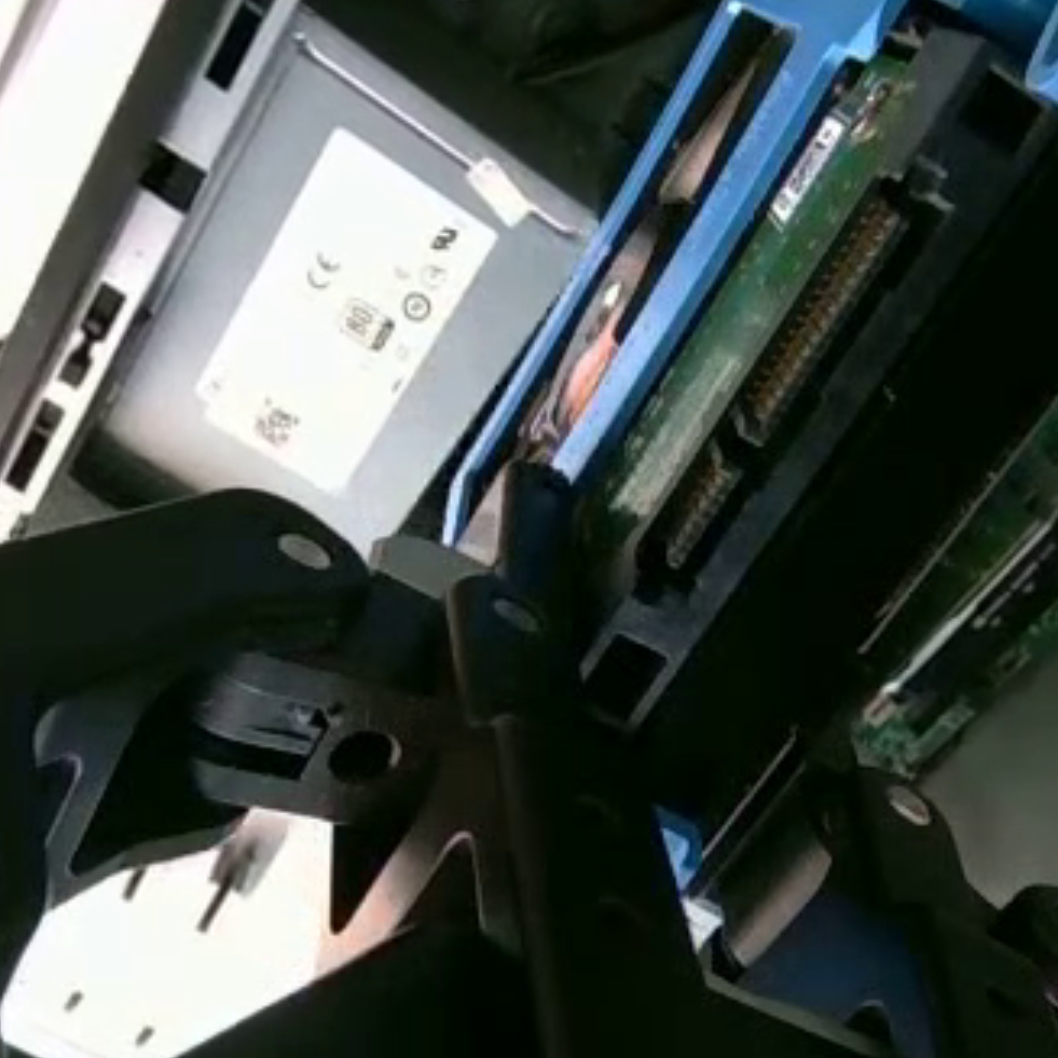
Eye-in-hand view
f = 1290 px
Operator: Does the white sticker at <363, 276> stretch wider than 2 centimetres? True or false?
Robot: true
